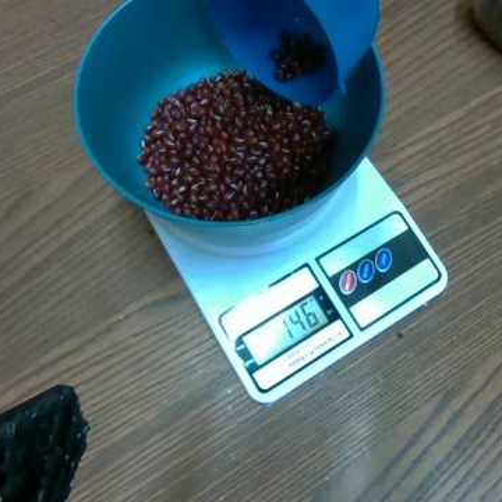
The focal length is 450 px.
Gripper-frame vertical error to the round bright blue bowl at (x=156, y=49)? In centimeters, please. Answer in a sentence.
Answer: Shift 6.2 centimetres up.
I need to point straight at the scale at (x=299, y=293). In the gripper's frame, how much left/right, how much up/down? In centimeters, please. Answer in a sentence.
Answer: Move 0.4 centimetres to the left and 8.1 centimetres down.
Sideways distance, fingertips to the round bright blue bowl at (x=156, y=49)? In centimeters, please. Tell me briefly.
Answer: Something like 9.5 centimetres to the left.
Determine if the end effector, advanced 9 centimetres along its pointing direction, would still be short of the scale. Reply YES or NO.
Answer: YES.
